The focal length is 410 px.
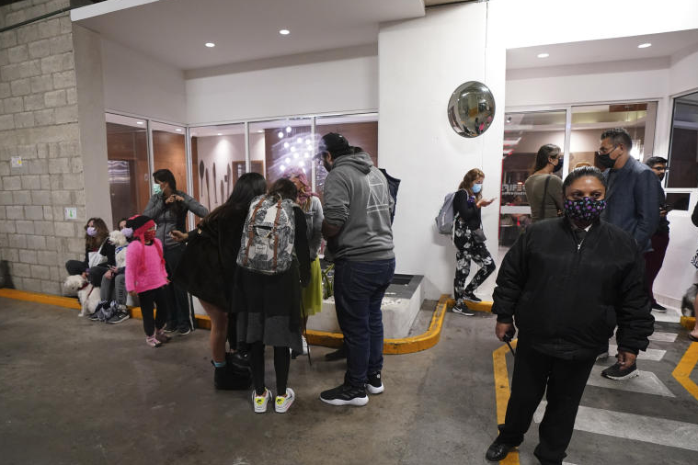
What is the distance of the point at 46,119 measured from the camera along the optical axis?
5.64 m

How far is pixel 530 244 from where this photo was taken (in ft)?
7.25

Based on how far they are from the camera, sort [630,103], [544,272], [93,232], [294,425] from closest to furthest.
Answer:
[544,272]
[294,425]
[93,232]
[630,103]

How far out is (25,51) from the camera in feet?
18.6

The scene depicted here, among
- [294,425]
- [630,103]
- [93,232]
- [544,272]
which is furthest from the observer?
[630,103]

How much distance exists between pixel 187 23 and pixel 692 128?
6.69 m

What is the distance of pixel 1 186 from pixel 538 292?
305 inches

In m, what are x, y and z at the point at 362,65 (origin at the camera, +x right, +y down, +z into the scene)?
(0.19, -2.60, 6.55)

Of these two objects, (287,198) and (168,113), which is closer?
(287,198)

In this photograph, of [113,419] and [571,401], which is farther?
[113,419]

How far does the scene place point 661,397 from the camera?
3.34 metres

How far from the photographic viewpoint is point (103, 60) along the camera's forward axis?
585 cm

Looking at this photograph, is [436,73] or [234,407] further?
[436,73]

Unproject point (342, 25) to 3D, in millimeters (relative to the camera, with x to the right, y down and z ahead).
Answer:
(-108, -2819, 5698)

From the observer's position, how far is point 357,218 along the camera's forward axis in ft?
9.65

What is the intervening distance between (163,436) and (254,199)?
1.74 meters

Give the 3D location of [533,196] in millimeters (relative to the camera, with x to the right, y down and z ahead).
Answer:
(2002, -389, 4655)

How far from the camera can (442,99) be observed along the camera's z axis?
555 centimetres

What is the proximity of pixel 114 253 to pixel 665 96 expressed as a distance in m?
7.58

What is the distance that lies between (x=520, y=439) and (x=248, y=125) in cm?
644

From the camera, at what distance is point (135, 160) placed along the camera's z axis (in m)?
6.80

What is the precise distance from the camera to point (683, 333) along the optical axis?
4740mm

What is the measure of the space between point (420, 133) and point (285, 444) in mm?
4336
